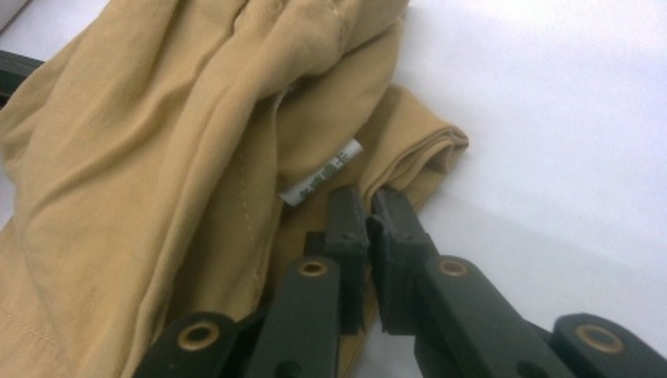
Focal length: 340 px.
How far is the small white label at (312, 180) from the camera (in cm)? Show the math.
True size ≈ 2.7 cm
Endpoints: (286, 201), (360, 145)
Apparent size = √((360 − 286)² + (201 − 145)²) = 93 px
Depth = focal length × true size / apparent size = 340 × 2.7 / 93 = 9.9 cm
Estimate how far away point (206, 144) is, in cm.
7.8
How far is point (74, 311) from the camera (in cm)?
9.0
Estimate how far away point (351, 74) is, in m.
0.100
